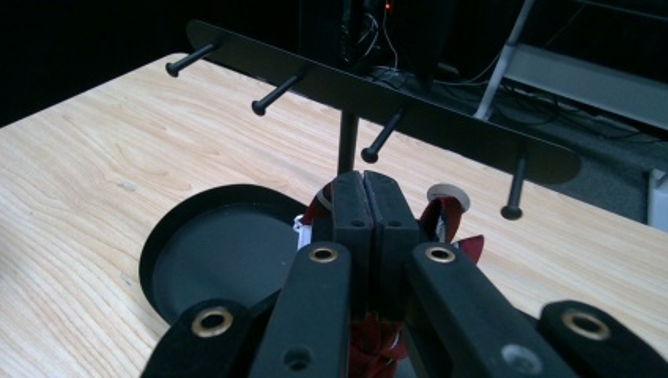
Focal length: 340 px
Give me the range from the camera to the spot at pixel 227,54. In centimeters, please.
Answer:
22.7 cm
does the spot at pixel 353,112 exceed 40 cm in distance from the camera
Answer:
No
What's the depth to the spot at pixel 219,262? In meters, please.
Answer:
0.324 m
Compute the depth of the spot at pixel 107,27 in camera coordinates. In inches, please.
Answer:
40.8 in
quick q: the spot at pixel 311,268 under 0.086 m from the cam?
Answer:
Yes
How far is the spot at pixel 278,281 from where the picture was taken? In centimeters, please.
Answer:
31.2 cm
